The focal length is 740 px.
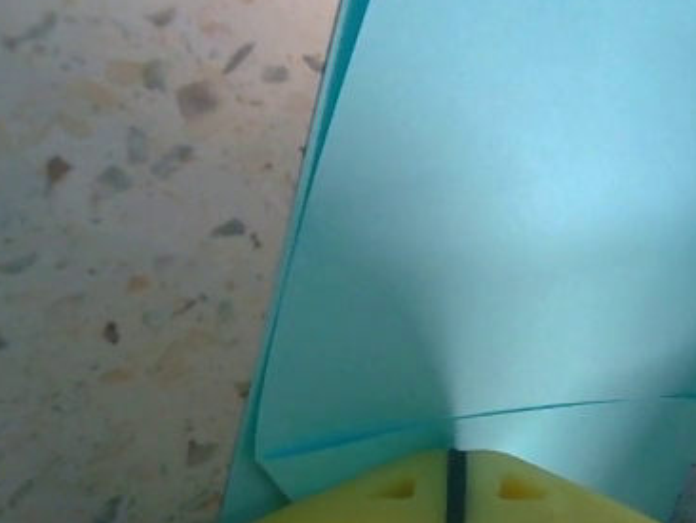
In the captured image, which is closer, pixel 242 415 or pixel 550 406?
pixel 242 415

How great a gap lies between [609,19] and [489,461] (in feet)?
0.180

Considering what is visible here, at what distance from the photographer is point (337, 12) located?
0.216 feet

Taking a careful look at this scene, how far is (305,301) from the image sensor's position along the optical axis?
0.242 feet

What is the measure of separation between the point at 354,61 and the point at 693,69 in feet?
0.192

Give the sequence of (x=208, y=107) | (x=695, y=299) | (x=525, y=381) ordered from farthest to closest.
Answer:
(x=695, y=299), (x=525, y=381), (x=208, y=107)

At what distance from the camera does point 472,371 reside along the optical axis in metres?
0.092

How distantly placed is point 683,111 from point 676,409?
0.057m

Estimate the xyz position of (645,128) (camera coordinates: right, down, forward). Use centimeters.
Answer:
(4.1, -1.8, 9.7)

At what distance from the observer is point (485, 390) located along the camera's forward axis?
9.5 centimetres

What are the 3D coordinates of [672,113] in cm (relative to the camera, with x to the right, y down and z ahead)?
(4.6, -2.1, 10.0)

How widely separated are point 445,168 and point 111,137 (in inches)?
1.37

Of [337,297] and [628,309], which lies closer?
[337,297]

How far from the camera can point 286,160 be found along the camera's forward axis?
6.8cm

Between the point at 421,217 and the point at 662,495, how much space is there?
9.2 centimetres

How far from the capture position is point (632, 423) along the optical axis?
4.75 inches

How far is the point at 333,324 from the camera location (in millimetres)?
77

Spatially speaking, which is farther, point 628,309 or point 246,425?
point 628,309

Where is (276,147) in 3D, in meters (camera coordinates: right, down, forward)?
(-0.006, -0.010, 0.067)

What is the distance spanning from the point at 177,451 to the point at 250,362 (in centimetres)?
1.0

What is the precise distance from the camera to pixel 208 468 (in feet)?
0.241

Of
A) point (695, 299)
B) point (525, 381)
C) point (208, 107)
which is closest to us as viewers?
point (208, 107)

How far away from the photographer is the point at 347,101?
6.9 cm
